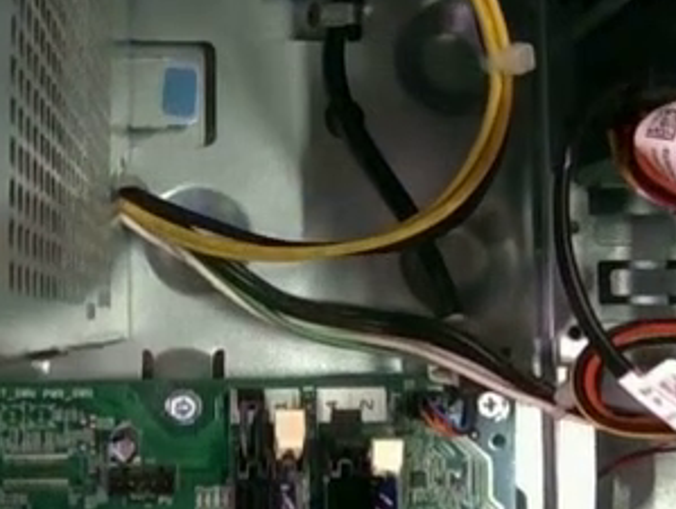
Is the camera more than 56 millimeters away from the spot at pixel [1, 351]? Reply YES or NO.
YES
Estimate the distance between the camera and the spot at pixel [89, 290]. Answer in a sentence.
The camera is 146 millimeters from the spot at pixel [89, 290].
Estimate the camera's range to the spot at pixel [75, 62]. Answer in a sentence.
The depth is 134 millimeters.
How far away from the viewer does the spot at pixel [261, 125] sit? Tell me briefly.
227 millimeters from the camera.
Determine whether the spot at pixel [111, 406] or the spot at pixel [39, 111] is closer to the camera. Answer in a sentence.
The spot at pixel [39, 111] is closer to the camera.
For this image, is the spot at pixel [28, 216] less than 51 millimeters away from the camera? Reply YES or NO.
NO
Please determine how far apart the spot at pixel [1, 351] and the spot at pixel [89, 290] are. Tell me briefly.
Roughly 65 millimeters.
